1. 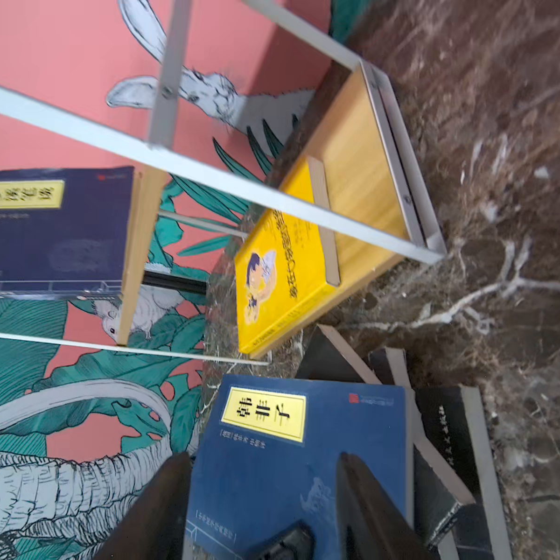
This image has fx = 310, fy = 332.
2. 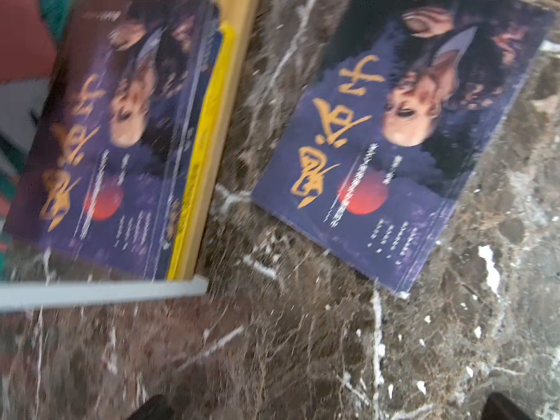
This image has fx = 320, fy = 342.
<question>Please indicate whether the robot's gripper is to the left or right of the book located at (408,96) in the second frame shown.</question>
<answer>left</answer>
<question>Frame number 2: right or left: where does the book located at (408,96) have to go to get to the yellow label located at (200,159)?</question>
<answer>left</answer>
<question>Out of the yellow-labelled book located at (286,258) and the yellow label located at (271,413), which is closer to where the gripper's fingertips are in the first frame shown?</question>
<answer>yellow label</answer>
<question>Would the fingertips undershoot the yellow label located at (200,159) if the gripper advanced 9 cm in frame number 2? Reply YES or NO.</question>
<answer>YES.</answer>
